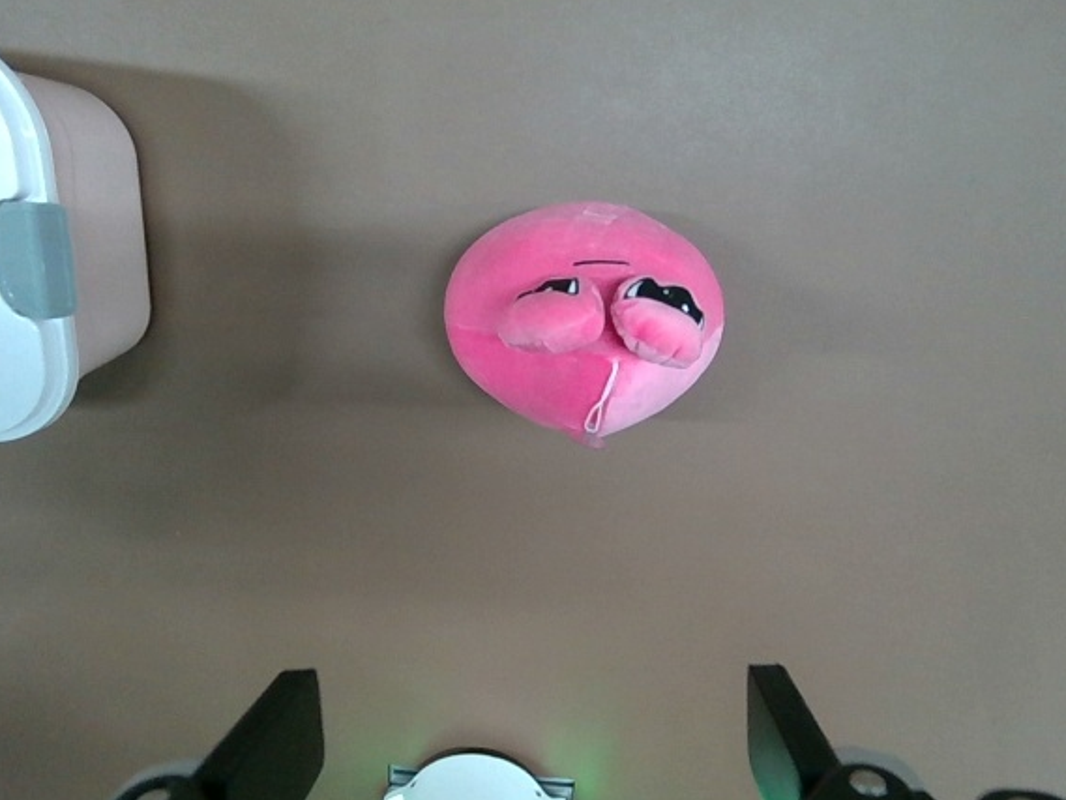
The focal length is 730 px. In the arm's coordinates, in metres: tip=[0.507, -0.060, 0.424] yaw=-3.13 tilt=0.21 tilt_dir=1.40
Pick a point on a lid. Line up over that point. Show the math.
Lid: pixel (27, 268)
Where the gripper would land: (577, 366)
Gap right in the image ~ -0.311 m
Gap up in the image ~ 0.062 m
Image right, in the arm's axes = (cos(yaw), sin(yaw)) = (cos(-3.13), sin(-3.13)) = (-1.000, -0.012)
Image up, in the arm's axes = (-sin(yaw), cos(yaw)) = (0.012, -1.000)
Move = gap right * image right + gap up * image up = -0.311 * (-1.000, -0.012) + 0.062 * (0.012, -1.000) = (0.312, -0.058) m
Goal = tip + move = (0.507, -0.060) + (0.312, -0.058) = (0.819, -0.118) m
Distance to move = sqrt(0.312**2 + (-0.058)**2) = 0.317 m
Lined up before moving (within 0.02 m)? 0.317 >= 0.02, so no
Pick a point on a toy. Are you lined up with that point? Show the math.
Toy: pixel (585, 311)
Where the gripper would land: (577, 366)
Gap right in the image ~ 0.005 m
Gap up in the image ~ 0.040 m
Image right, in the arm's axes = (cos(yaw), sin(yaw)) = (cos(-3.13), sin(-3.13)) = (-1.000, -0.012)
Image up, in the arm's axes = (-sin(yaw), cos(yaw)) = (0.012, -1.000)
Move = gap right * image right + gap up * image up = 0.005 * (-1.000, -0.012) + 0.040 * (0.012, -1.000) = (-0.005, -0.040) m
Goal = tip + move = (0.507, -0.060) + (-0.005, -0.040) = (0.502, -0.100) m
Distance to move = sqrt((-0.005)**2 + (-0.040)**2) = 0.040 m
Lined up (within 0.02 m)? 0.040 >= 0.02, so no
